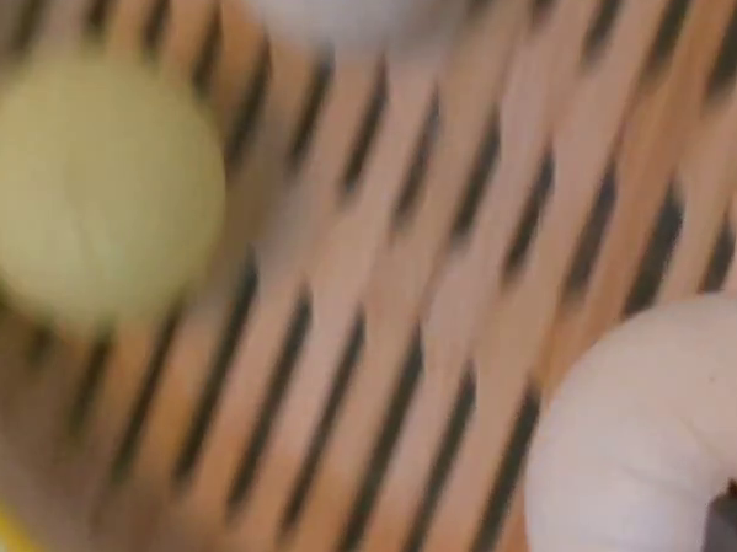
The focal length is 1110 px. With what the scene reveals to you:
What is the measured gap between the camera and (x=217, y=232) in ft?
0.841

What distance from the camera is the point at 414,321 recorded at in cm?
25.6

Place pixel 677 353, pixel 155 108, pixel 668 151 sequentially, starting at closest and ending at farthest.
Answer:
pixel 677 353, pixel 155 108, pixel 668 151

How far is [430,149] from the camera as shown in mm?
261

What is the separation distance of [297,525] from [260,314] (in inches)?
1.97

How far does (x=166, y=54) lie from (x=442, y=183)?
0.236ft

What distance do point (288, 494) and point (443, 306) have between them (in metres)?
0.057

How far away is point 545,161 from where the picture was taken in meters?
0.257

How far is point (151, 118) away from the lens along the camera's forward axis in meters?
0.230

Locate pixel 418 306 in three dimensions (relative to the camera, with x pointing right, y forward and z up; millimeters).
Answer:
(12, 256, -7)

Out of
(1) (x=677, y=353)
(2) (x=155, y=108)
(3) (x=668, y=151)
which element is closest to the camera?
(1) (x=677, y=353)

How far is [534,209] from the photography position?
0.257 m

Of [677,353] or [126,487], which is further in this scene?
[126,487]

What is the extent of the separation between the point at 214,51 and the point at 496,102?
68 mm

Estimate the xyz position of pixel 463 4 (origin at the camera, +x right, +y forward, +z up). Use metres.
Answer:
(0.022, 0.258, 0.062)

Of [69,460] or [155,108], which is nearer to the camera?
[155,108]

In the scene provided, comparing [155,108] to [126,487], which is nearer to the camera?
[155,108]

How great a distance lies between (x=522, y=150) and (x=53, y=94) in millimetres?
103

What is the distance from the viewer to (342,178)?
260mm

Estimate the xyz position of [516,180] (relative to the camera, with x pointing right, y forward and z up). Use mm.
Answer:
(34, 256, 22)

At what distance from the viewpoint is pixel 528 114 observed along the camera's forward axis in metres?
0.255

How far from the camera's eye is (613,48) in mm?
254
